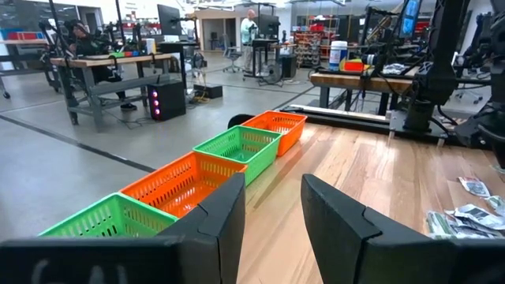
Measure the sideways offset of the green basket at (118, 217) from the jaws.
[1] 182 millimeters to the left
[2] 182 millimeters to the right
[1]

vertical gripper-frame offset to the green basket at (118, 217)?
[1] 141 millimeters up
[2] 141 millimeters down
[2]

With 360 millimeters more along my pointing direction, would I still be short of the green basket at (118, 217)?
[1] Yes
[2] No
[2]

